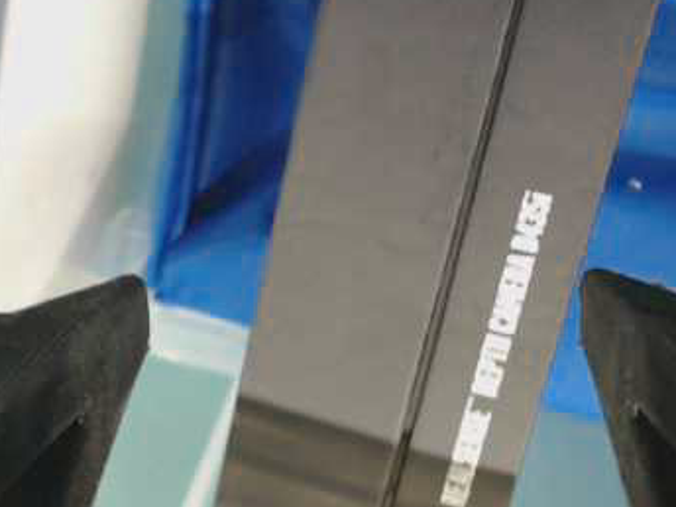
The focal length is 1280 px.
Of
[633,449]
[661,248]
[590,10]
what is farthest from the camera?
[661,248]

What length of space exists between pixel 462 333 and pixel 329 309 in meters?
0.024

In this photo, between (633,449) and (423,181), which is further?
(423,181)

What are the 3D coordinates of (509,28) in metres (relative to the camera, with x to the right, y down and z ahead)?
(0.027, -0.036, 0.202)

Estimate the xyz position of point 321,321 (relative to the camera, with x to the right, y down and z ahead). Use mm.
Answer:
(-3, 12, 226)

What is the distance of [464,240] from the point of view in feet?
0.708

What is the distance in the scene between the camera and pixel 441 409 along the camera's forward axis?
228 mm

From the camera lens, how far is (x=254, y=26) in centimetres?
29.5

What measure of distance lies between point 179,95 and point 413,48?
0.354 ft

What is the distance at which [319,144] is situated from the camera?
21.4cm

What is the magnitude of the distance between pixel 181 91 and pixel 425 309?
10.5cm

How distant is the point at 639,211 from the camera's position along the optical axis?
291 mm

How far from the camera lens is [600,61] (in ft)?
0.662

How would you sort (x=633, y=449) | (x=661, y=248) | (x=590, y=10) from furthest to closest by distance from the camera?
(x=661, y=248)
(x=590, y=10)
(x=633, y=449)

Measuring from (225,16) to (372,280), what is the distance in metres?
0.099

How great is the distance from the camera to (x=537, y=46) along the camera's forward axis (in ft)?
0.663

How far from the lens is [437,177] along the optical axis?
0.697ft

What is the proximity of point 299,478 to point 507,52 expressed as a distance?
8.9 centimetres

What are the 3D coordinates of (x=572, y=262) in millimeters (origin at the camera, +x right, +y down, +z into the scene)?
(40, 1, 214)

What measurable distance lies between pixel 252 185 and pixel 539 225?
11.4 cm

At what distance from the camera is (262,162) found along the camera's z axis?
310mm

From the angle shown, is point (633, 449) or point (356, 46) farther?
point (356, 46)

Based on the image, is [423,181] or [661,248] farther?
[661,248]
